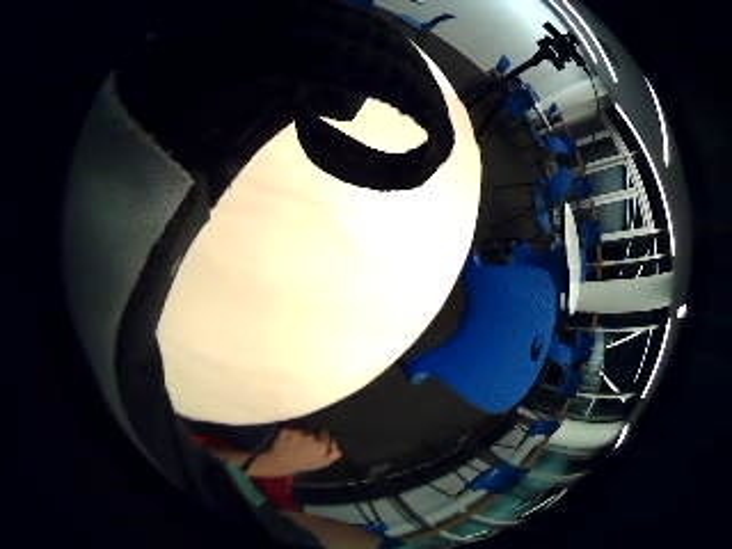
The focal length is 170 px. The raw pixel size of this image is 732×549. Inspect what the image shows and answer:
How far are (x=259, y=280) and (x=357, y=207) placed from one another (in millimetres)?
145

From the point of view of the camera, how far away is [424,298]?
0.843 ft

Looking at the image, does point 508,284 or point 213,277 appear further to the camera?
point 508,284

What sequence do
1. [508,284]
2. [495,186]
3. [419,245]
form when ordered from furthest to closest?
[495,186] > [508,284] > [419,245]

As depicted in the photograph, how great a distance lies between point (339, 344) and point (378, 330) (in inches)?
2.16

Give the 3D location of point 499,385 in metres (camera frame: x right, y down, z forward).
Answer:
(0.359, 0.340, 0.341)

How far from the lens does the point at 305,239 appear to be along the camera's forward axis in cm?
18.7

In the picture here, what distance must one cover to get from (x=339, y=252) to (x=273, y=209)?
9.2 cm

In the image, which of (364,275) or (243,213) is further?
(364,275)

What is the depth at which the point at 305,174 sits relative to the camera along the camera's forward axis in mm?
187

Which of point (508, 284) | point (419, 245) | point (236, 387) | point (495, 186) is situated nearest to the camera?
point (236, 387)

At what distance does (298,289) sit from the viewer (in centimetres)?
18.3

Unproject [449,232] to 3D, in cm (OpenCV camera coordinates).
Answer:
(13.6, -5.6, 28.3)

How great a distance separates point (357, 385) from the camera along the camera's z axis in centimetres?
20.9

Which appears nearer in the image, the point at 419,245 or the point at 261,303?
the point at 261,303

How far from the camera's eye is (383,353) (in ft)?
0.74

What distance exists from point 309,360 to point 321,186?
0.695 feet

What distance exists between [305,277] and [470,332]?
536mm

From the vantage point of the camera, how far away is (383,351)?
0.740 feet

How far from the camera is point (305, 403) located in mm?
176

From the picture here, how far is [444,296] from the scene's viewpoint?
0.28m

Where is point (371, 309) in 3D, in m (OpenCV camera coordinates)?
(0.000, 0.060, 0.220)

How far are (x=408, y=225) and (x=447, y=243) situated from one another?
86 mm
